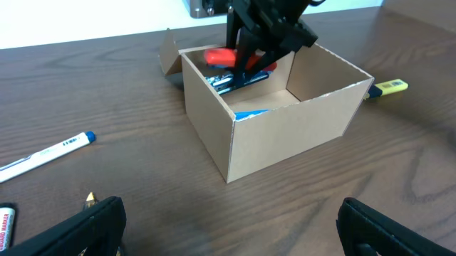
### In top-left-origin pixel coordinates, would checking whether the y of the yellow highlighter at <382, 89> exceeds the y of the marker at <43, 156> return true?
no

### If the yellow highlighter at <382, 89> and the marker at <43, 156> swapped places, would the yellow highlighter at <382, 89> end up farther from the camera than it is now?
no

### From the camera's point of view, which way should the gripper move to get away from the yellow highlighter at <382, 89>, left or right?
left

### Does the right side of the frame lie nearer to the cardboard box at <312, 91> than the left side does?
yes

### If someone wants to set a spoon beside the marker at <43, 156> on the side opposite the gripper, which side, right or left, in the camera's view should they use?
left

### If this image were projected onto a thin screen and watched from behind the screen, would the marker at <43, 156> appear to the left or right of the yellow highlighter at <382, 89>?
right

